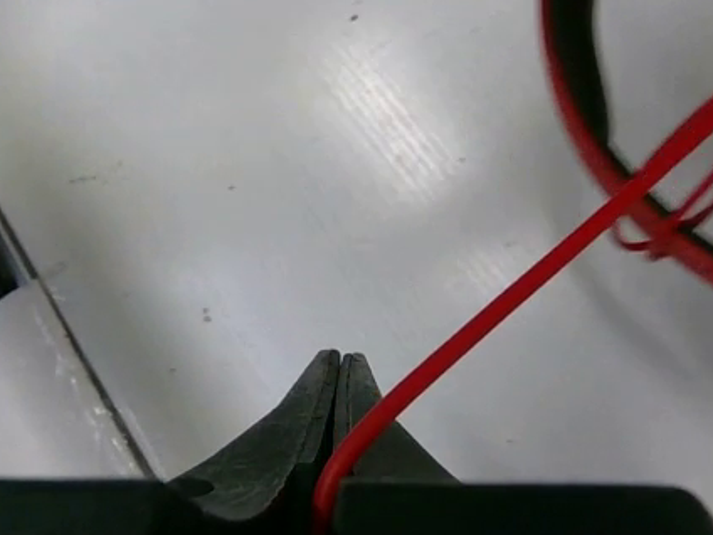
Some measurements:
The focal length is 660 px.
Depth reading at the spot at pixel x=9, y=391?
16.9 inches

Depth reading at the spot at pixel x=266, y=391?
15.4 inches

Depth reading at the spot at pixel x=375, y=169?
15.4 inches

